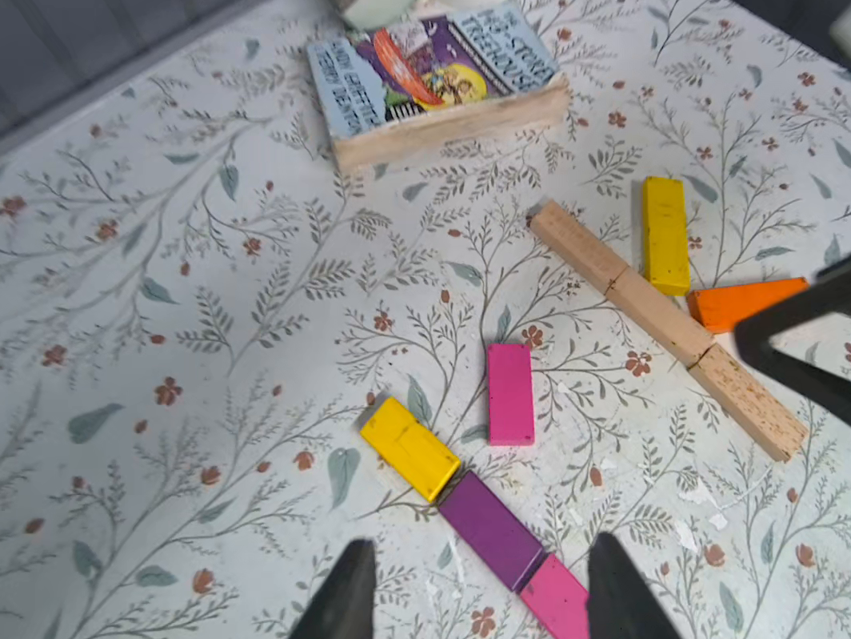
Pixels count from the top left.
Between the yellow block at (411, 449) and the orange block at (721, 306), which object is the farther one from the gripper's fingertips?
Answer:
The orange block
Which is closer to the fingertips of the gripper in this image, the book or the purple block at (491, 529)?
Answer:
The purple block
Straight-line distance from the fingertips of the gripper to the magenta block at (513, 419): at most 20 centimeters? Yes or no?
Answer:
No
